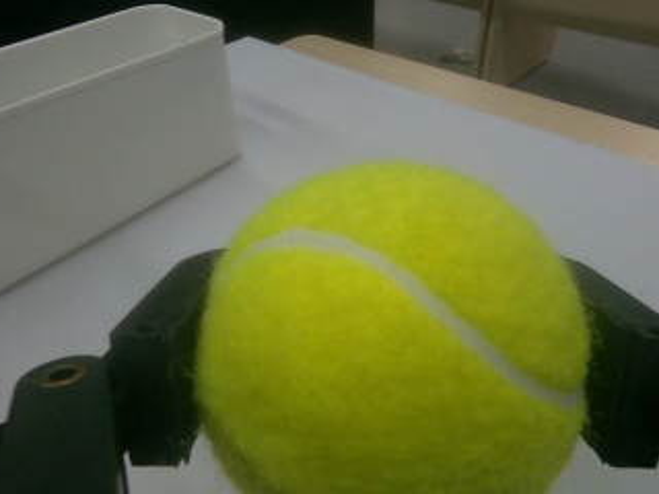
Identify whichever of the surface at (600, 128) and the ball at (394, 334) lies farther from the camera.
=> the surface at (600, 128)
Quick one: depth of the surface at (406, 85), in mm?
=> 486 mm
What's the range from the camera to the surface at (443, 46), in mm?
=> 2199 mm
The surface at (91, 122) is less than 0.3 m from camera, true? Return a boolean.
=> true
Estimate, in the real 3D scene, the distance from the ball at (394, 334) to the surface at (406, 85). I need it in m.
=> 0.480 m
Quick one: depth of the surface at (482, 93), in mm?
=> 464 mm
